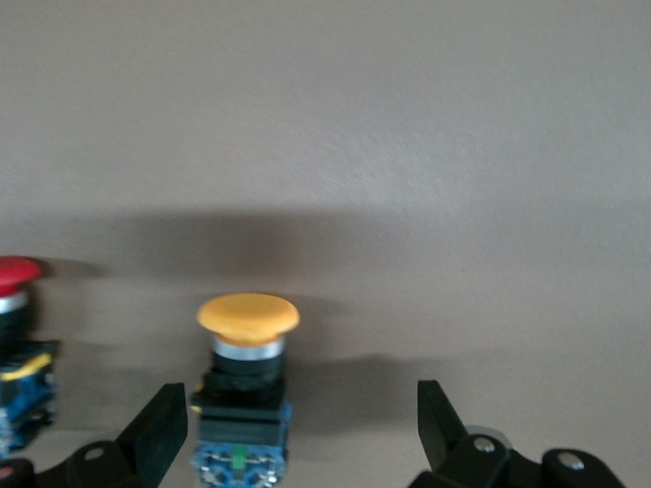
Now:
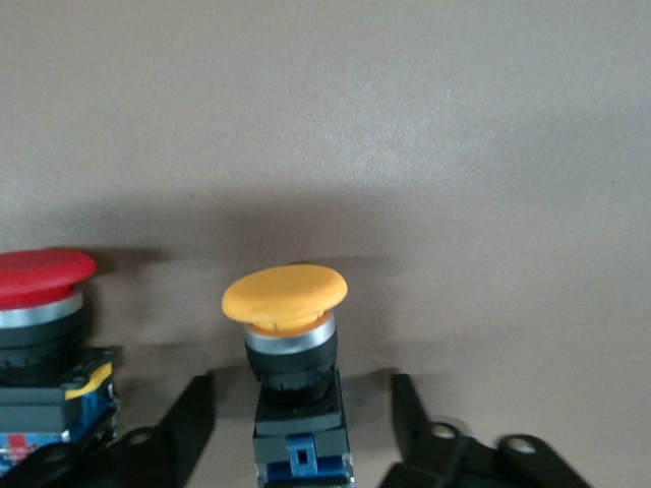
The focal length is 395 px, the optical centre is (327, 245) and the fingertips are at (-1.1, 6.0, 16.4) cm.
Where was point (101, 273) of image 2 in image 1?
[45, 277]
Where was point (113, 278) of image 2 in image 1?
[57, 282]
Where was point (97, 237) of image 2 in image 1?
[43, 246]
